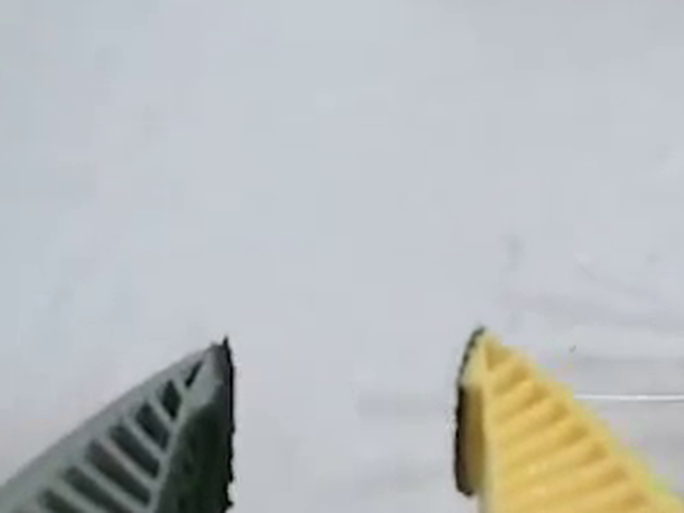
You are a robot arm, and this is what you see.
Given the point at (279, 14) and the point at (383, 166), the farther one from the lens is the point at (279, 14).
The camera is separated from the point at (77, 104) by 317 mm.
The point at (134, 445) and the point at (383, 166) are 203 mm apart.
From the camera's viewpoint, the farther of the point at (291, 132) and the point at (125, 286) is the point at (291, 132).
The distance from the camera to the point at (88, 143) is 306 mm.
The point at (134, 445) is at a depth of 107 mm.
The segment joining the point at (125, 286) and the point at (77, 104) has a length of 76 mm.
